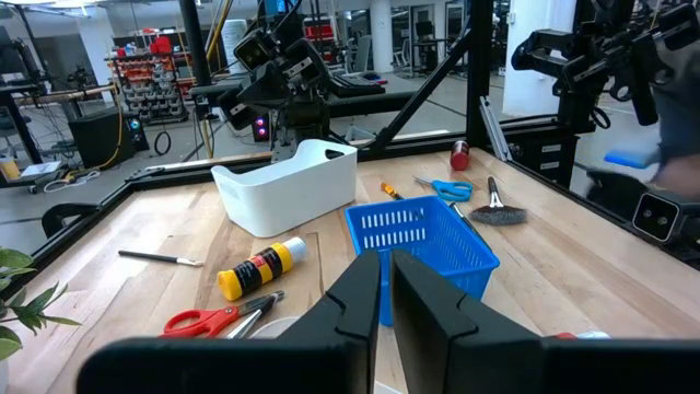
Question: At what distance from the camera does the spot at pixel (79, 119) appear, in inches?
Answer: I'd say 151.6 inches.

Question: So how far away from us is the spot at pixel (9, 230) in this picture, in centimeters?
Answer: The spot at pixel (9, 230) sits about 276.4 centimeters away.

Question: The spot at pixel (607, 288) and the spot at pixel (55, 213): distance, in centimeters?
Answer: It comes to 75.4 centimeters.

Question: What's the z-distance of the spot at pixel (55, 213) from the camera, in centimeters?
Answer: 56.0 centimeters from the camera.

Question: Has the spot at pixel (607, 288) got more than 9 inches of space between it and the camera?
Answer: Yes.

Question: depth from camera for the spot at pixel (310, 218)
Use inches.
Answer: About 20.5 inches.

